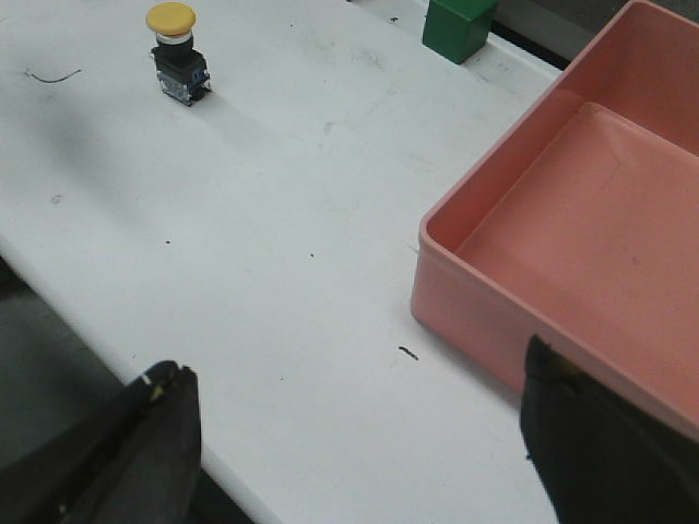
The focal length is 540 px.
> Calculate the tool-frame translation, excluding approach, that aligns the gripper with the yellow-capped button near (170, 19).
Left: 14.3 cm, up: 9.1 cm
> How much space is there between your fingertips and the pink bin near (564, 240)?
35.1 cm
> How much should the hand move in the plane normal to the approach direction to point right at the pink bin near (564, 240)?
Right: 16.5 cm, down: 7.1 cm
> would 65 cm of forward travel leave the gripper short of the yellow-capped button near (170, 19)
Nope
